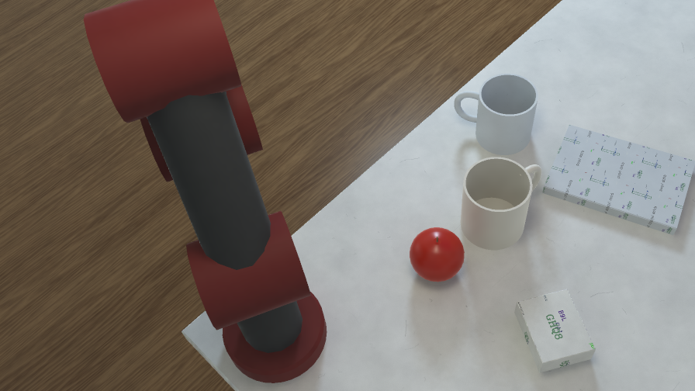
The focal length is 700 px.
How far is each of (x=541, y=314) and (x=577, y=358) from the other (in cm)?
6.5

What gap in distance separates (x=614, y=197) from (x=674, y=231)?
88mm

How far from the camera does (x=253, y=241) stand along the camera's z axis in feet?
2.338

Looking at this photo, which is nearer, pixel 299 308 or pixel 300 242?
pixel 299 308

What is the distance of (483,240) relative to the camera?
943 millimetres

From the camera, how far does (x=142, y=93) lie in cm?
59.3

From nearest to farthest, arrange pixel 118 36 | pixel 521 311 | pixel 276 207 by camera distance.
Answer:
pixel 118 36, pixel 521 311, pixel 276 207

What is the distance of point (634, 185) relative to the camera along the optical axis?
97.7 cm

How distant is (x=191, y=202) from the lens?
681 mm

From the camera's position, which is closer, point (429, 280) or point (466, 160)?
point (429, 280)

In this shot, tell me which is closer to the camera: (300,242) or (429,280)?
(429,280)

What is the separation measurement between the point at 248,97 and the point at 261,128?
13.1cm

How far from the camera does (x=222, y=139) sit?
651mm

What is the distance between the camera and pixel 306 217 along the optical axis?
1.786 meters

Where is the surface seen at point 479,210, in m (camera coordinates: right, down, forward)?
(0.169, 0.019, 0.893)

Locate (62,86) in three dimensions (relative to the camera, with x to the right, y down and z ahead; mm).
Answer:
(-873, -334, 2146)

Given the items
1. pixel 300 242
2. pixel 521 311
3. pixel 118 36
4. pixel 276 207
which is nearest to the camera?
pixel 118 36

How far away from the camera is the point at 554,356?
32.75 inches

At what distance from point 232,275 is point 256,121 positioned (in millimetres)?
1312

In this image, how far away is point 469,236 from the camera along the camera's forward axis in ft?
3.149

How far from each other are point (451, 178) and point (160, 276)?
95.2 cm

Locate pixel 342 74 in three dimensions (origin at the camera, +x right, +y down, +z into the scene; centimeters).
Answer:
(-1.5, -35.8, 206.6)

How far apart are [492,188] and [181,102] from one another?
1.678 ft
